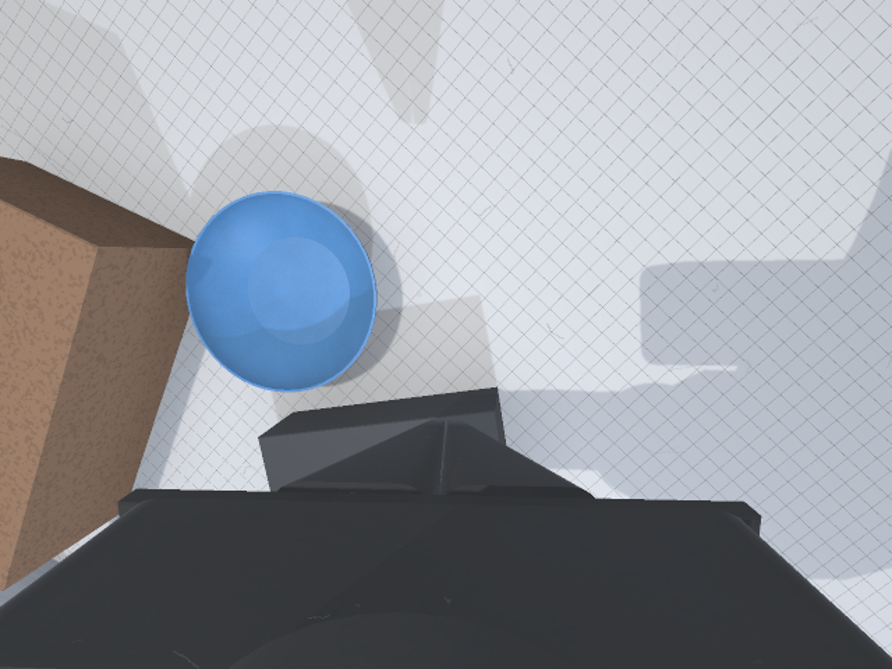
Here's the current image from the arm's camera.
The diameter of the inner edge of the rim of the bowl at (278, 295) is 0.093 metres.
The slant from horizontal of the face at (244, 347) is 44°.
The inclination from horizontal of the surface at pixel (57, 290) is 0°.
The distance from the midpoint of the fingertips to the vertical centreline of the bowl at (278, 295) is 0.096 metres.
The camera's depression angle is 78°.
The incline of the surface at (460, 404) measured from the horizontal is 90°.
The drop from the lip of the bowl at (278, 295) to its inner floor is 0.021 metres.
